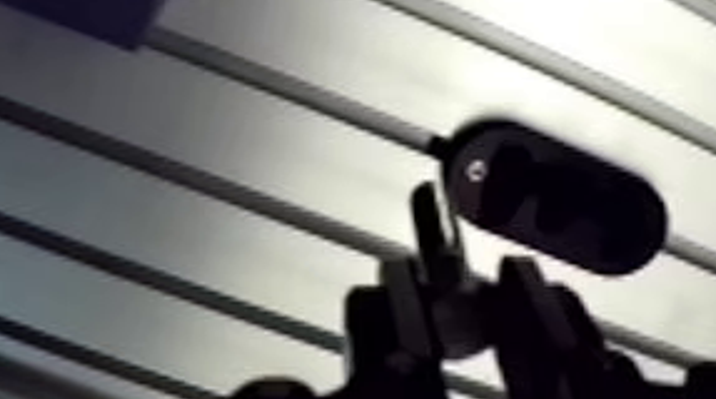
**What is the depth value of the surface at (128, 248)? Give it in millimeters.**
397 mm

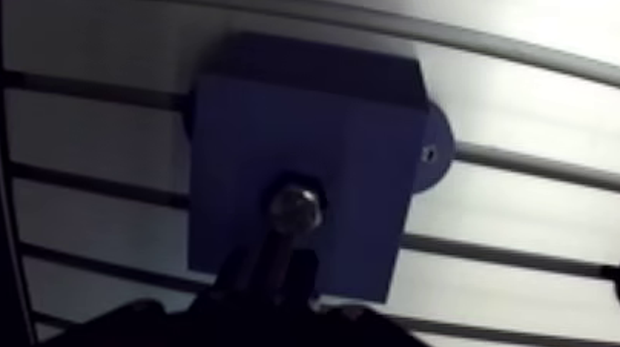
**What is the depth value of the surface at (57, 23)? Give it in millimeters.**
253 mm

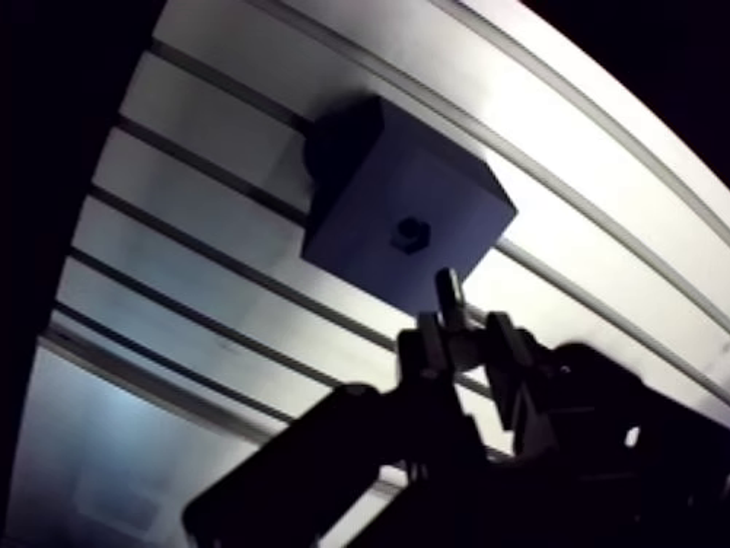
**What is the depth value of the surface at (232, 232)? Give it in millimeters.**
334 mm

